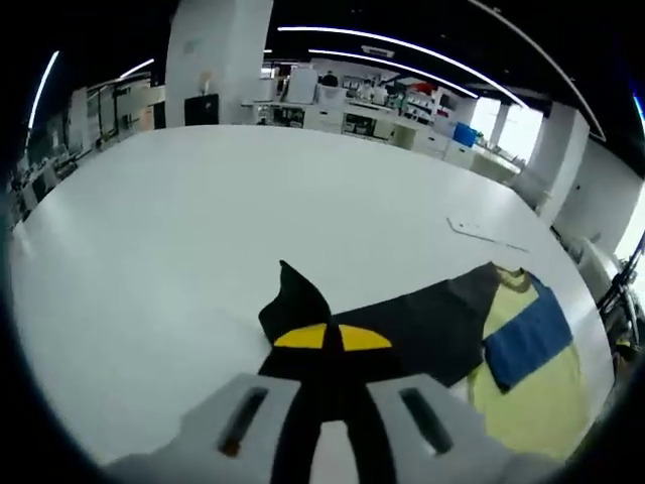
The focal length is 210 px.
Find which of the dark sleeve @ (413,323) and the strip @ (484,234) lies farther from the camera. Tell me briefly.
The farther one is the strip.

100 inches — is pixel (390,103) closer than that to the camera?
nope

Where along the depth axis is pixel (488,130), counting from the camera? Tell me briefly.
Estimated at 160.9 inches.

